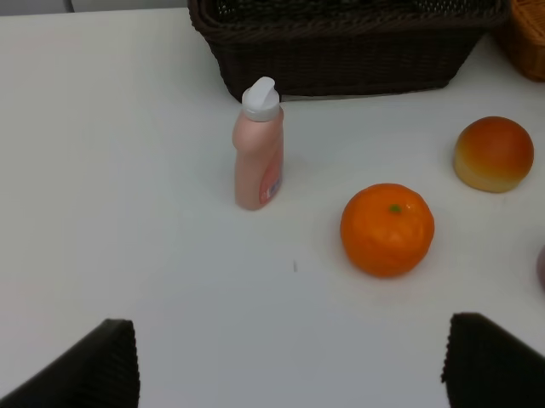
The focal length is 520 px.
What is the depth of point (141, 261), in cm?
41.9
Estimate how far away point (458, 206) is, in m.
0.460
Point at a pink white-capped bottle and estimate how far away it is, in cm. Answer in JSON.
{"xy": [259, 149], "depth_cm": 39.6}
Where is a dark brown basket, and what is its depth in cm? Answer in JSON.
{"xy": [341, 51], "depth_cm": 48.0}
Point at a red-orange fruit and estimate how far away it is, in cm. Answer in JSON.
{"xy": [494, 153], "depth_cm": 44.6}
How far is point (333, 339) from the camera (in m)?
0.382
